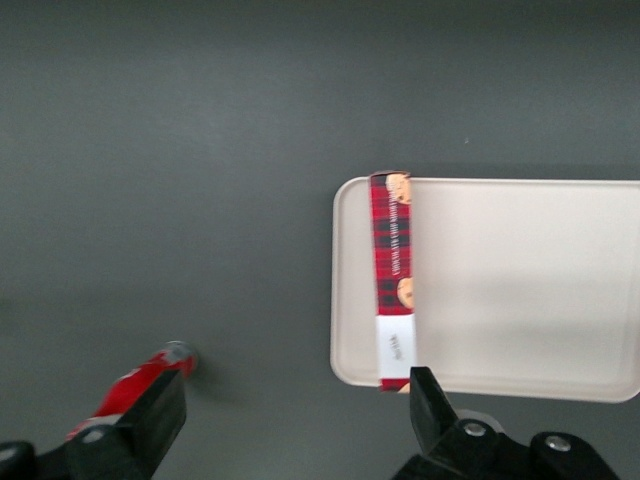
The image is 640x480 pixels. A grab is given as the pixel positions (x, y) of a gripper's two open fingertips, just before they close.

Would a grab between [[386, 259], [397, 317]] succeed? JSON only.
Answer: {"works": false, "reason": "too_narrow"}

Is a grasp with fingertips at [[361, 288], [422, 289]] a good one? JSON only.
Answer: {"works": true}

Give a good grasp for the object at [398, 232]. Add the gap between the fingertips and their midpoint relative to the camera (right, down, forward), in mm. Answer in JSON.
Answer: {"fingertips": [[365, 284], [418, 282]], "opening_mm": 59, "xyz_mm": [76, 42, 430]}

